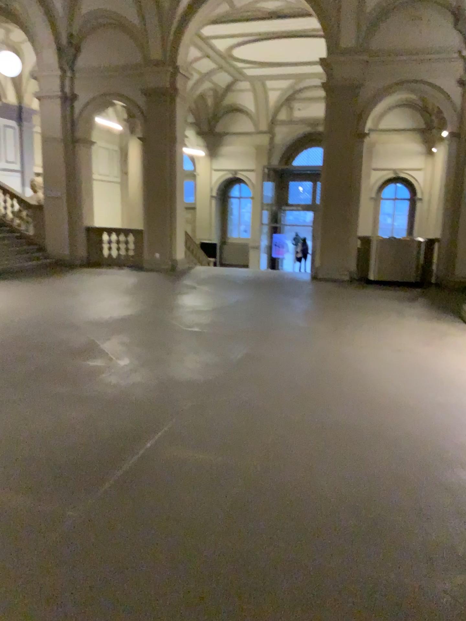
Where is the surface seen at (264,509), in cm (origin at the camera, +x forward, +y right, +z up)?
(271, 17, -108)

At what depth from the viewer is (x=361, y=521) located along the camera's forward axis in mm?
2631

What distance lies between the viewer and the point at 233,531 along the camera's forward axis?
2523 mm

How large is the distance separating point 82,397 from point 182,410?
84 cm

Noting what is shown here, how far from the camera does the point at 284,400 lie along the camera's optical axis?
168 inches

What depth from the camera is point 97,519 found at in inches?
102

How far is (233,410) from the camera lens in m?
4.05

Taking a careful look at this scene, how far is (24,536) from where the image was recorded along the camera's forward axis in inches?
95.8

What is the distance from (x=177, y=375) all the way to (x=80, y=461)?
66.7 inches

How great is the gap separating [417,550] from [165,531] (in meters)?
1.19

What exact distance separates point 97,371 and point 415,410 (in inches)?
111

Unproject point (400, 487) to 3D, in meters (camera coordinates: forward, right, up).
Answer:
(2.96, 0.96, -1.05)

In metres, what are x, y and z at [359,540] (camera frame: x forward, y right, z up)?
(2.47, 0.61, -1.13)

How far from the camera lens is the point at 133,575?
7.23 feet

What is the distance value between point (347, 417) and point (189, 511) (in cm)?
171

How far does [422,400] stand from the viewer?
434 cm

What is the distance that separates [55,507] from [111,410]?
51.5 inches

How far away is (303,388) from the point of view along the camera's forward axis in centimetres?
455
